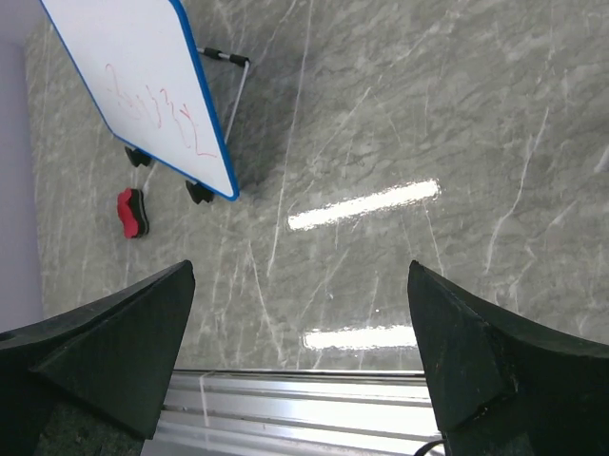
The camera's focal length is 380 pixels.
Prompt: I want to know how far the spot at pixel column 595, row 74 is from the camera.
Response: ~25.9 centimeters

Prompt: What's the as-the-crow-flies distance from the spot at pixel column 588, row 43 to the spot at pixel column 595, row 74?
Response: ~2.3 centimeters

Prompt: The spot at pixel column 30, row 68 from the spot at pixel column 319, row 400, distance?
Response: ~89.3 centimeters

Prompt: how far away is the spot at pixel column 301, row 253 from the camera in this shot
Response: ~39.5 centimeters

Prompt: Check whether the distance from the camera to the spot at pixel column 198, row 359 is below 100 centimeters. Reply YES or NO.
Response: YES

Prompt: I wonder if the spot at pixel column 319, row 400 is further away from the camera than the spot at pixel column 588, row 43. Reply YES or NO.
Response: YES

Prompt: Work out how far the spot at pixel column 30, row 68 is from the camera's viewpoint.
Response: ~78.7 centimeters

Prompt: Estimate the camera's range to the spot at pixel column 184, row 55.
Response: ~30.8 centimeters

